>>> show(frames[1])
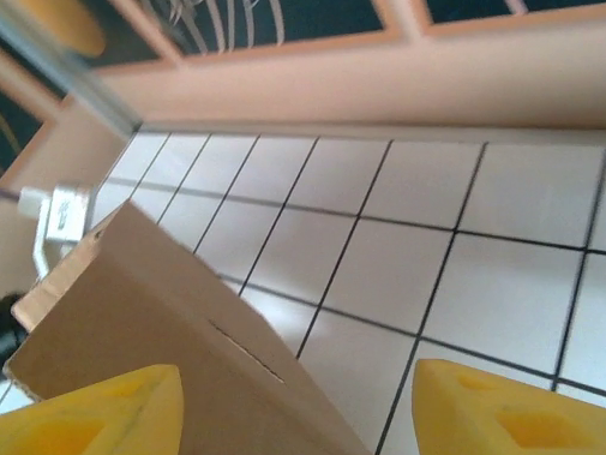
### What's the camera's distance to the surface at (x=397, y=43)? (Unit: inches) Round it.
From the viewpoint of this photo, the surface at (x=397, y=43) is 17 inches away.

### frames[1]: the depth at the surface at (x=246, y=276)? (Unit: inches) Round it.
Relative to the camera, the surface at (x=246, y=276) sits at a depth of 20 inches.

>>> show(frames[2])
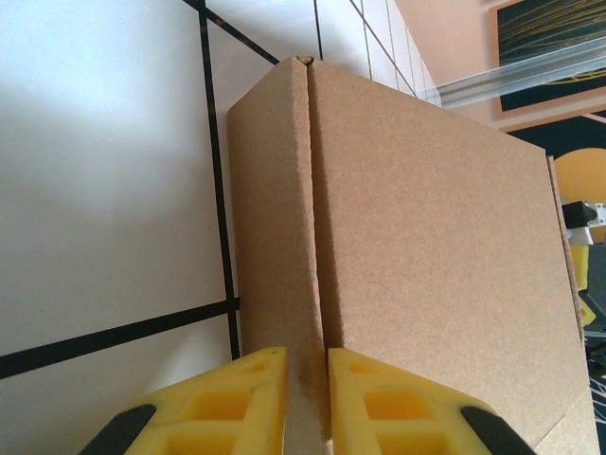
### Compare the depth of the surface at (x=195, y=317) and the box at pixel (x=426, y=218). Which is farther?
Between the surface at (x=195, y=317) and the box at pixel (x=426, y=218), the object deeper in the scene is the box at pixel (x=426, y=218).

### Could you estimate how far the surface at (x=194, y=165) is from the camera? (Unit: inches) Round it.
The surface at (x=194, y=165) lies at roughly 4 inches from the camera.

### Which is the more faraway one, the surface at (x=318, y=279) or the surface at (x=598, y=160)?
Out of the surface at (x=318, y=279) and the surface at (x=598, y=160), the one further from the camera is the surface at (x=598, y=160).

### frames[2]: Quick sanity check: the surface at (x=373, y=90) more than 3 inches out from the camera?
yes

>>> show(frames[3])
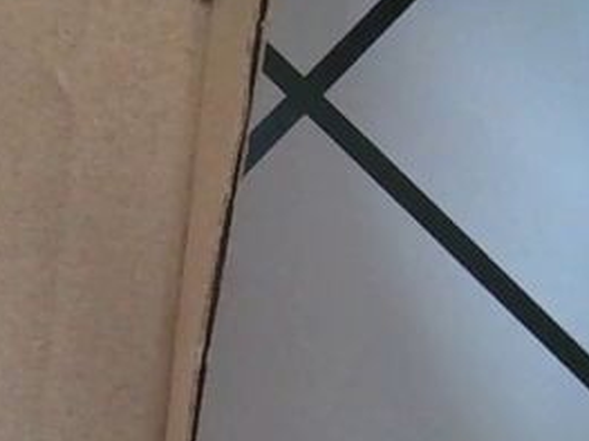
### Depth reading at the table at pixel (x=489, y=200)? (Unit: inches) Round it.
The table at pixel (x=489, y=200) appears at a camera distance of 6 inches.

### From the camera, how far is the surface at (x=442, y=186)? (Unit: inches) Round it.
The camera sees the surface at (x=442, y=186) at a depth of 6 inches.

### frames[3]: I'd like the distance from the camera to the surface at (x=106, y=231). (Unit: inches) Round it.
The image puts the surface at (x=106, y=231) at a depth of 5 inches.

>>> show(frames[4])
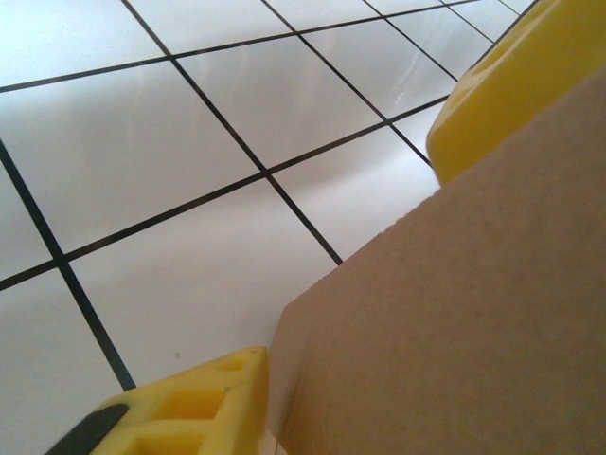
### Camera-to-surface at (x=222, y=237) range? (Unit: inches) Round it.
Measured from the camera, the surface at (x=222, y=237) is 7 inches away.

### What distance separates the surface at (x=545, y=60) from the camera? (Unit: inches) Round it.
Measured from the camera, the surface at (x=545, y=60) is 3 inches away.

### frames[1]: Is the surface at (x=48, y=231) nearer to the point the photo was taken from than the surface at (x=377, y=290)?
yes

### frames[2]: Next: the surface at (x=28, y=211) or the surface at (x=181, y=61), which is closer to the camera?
Checking the surface at (x=28, y=211) against the surface at (x=181, y=61), the one with less depth is the surface at (x=28, y=211).

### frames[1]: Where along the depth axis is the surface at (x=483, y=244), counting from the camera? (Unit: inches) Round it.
The camera depth at the surface at (x=483, y=244) is 16 inches.

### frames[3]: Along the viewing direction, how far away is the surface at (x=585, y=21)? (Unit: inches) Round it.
The distance from the camera to the surface at (x=585, y=21) comes out to 6 inches.

